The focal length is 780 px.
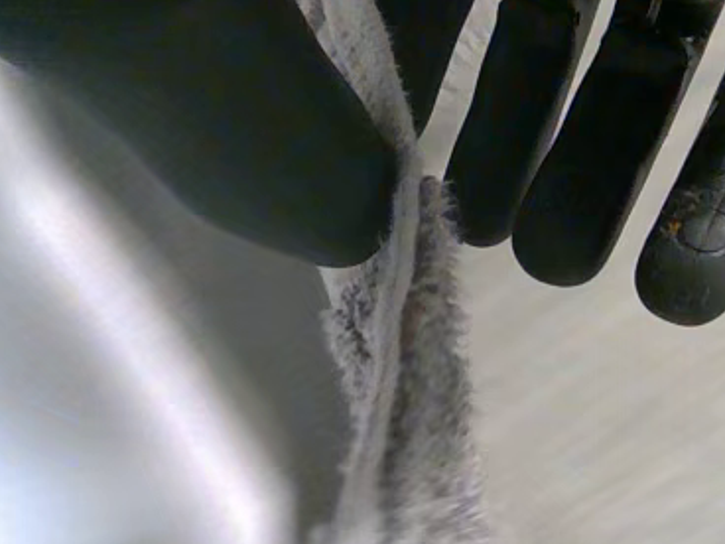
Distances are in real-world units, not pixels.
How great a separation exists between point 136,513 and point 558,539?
0.286 meters

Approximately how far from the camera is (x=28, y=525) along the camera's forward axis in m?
0.412

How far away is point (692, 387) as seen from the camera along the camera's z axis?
520 mm

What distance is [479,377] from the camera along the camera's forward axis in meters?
0.569

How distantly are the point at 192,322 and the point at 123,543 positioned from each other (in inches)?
8.82

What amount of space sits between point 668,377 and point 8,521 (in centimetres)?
41.4

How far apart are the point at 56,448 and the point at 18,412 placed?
29mm

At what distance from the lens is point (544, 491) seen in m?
0.546

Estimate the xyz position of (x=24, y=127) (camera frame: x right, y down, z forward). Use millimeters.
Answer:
(-292, -126, 716)

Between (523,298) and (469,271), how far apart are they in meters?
0.045

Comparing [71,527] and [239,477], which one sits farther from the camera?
[239,477]

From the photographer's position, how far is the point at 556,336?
0.554 metres

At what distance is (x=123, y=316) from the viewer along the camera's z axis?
2.147 feet

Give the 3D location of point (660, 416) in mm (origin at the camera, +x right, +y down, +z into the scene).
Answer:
(211, 102, 526)

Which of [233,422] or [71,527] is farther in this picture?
[233,422]

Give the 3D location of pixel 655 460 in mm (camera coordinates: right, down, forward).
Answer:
(206, 133, 524)

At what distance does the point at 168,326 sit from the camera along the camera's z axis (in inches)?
25.69

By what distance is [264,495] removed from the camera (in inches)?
23.82

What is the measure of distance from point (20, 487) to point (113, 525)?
0.195 feet

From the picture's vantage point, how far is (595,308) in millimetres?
547
